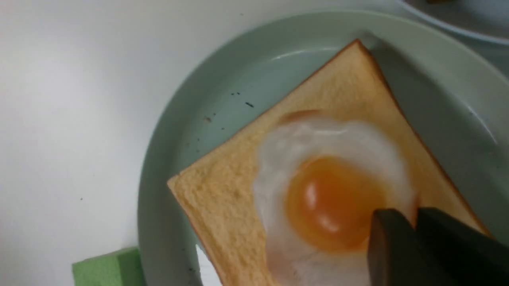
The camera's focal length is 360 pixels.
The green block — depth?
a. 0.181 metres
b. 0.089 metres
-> a.
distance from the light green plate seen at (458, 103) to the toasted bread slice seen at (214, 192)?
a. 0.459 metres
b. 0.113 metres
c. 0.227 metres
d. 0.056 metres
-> b.
